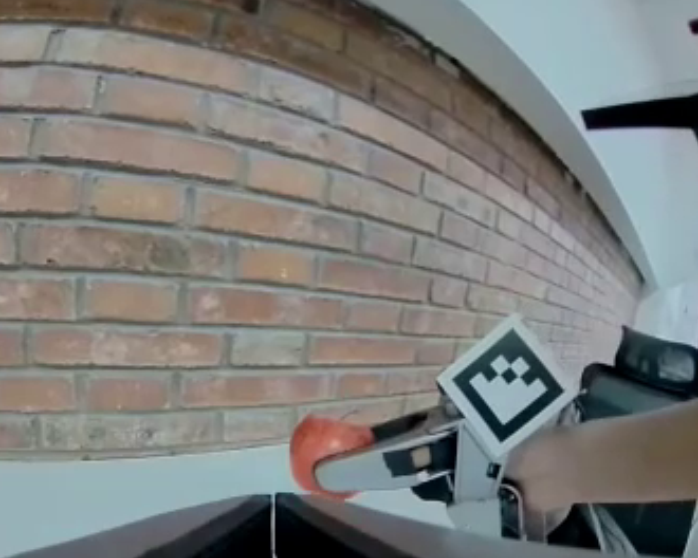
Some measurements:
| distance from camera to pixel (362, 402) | 55 cm |
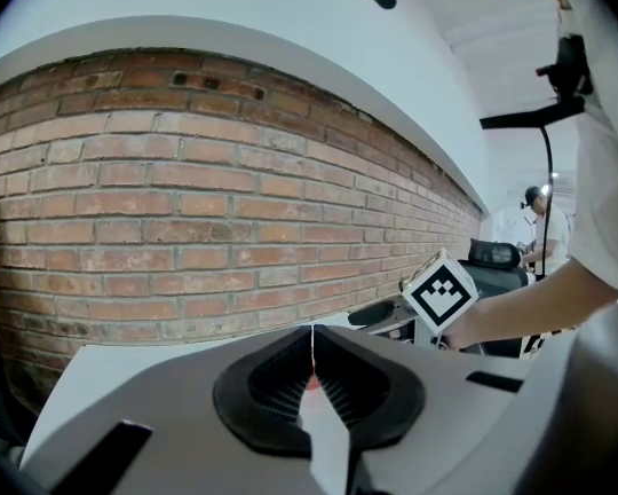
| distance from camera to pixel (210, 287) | 37 cm |
